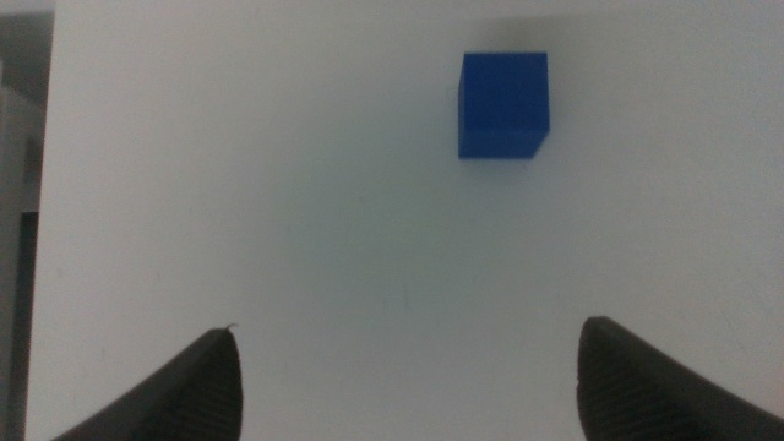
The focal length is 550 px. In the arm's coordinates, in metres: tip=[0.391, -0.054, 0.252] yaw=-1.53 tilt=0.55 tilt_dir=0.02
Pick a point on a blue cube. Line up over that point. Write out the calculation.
Blue cube: pixel (505, 102)
Where the gripper would land: (400, 339)
Offset right in the image ≈ 0.066 m
Offset up in the image ≈ 0.134 m
Image right, in the arm's axes = (cos(yaw), sin(yaw)) = (cos(-1.53), sin(-1.53)) = (0.041, -0.999)
Image up, in the arm's axes = (-sin(yaw), cos(yaw)) = (0.999, 0.041)
Move = offset right × image right + offset up × image up = 0.066 × (0.041, -0.999) + 0.134 × (0.999, 0.041) = (0.137, -0.060) m
Goal = tip + move = (0.391, -0.054) + (0.137, -0.060) = (0.528, -0.114) m
Length of the move = √(0.137² + (-0.060)²) = 0.150 m
Lined up to begin with (within 0.02 m)? 0.150 ≥ 0.02, so no
